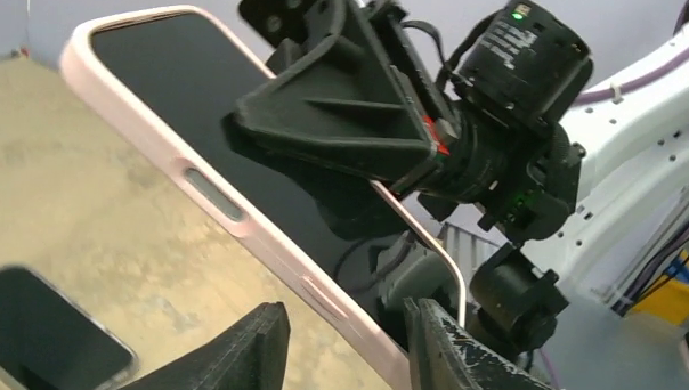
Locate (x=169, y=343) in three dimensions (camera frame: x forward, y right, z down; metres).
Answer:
(0.431, -0.153, 0.131)

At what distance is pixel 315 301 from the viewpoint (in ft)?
0.441

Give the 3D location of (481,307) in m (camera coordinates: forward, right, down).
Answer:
(0.493, 0.142, 0.116)

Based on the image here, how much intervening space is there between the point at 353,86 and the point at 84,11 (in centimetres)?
72.4

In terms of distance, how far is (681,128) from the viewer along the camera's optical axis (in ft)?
1.334

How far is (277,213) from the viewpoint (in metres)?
0.136

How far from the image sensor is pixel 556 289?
431 millimetres

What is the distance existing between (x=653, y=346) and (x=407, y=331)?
73.5 cm

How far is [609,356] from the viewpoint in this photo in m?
0.634

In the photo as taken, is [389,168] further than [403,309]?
Yes

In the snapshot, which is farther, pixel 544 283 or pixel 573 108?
pixel 544 283

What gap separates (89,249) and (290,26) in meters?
0.341

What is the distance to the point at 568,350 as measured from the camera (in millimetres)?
617

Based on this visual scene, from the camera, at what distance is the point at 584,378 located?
579 mm

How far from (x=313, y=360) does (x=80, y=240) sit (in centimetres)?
26.1

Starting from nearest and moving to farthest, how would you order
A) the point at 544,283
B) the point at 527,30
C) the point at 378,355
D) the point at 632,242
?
the point at 378,355, the point at 527,30, the point at 544,283, the point at 632,242

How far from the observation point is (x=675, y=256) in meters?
0.707

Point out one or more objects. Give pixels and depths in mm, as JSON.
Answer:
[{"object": "cased phone", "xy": [227, 145], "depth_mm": 141}]
